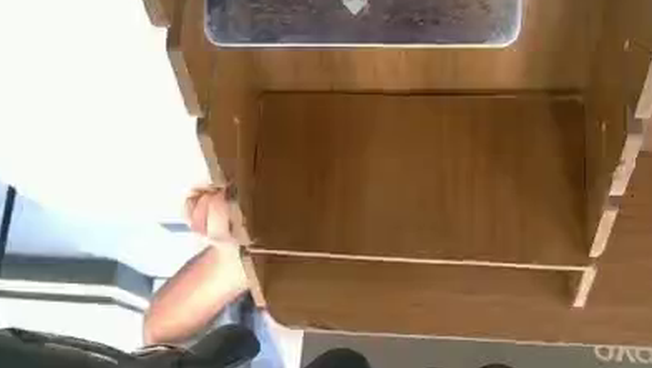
Query: How far away does the spot at x=281, y=151 sit from the point where this was shot? Give it in centimetres. Leave out the unit.
Result: 23.4
Query: Tell me how far into the scene the spot at x=483, y=217 sits, measured from the camera. Give it in centimetres. Leave out the unit.
Result: 21.6
Query: distance camera the spot at x=634, y=241
Give it in centimetres. Leave out the unit.
Result: 23.5
Query: In terms of depth, which comes first from the camera: the spot at x=437, y=77 or the spot at x=559, y=367?
Result: spot at x=437, y=77
Query: So how far is the spot at x=281, y=151 from the spot at x=483, y=217? Give it in centimetres. Leave out the unit.
Result: 6.8
Query: Give me the depth of the spot at x=403, y=156. Give it in centimetres. Leave out the unit.
Result: 22.7
Query: 50 centimetres — is the spot at x=352, y=239 closer than that to the camera? Answer yes or no.
Result: Yes.
